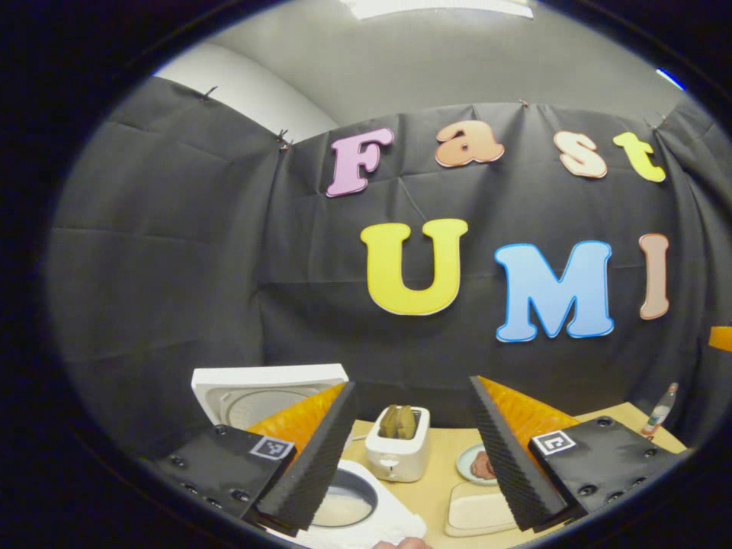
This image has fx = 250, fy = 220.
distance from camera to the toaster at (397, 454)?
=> Around 395 millimeters
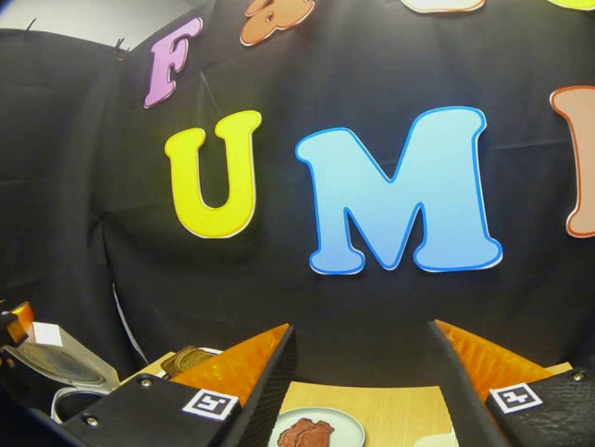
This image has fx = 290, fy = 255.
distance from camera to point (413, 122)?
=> Around 408 millimeters
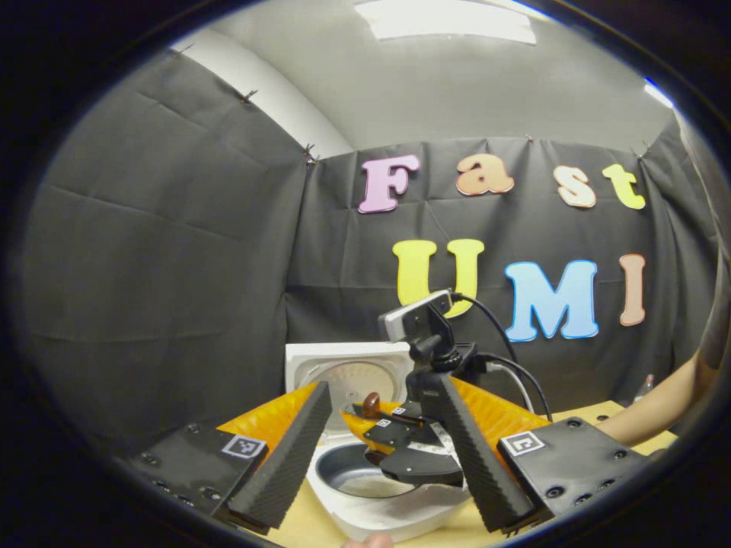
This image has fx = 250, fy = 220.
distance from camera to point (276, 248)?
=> Around 1042 millimeters
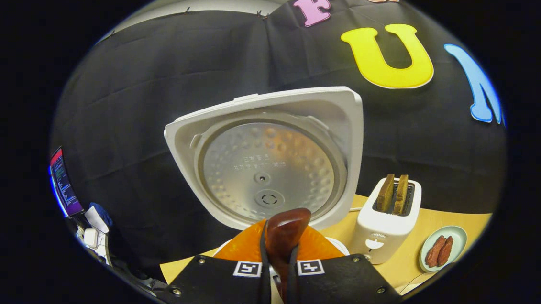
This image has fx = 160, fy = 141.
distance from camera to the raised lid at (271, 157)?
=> Around 152 millimeters
